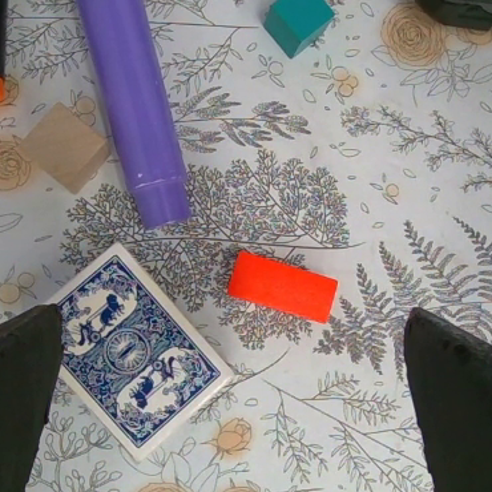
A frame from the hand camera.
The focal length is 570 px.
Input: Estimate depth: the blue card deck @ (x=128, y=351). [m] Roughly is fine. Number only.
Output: 0.28
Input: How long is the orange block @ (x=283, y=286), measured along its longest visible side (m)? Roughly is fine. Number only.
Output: 0.06
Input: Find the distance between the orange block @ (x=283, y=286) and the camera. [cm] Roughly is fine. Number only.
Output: 30
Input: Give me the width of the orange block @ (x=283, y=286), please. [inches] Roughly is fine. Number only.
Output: 1
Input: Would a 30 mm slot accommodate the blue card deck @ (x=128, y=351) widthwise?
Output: no
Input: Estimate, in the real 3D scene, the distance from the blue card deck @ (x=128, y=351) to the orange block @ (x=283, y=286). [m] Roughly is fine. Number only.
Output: 0.08
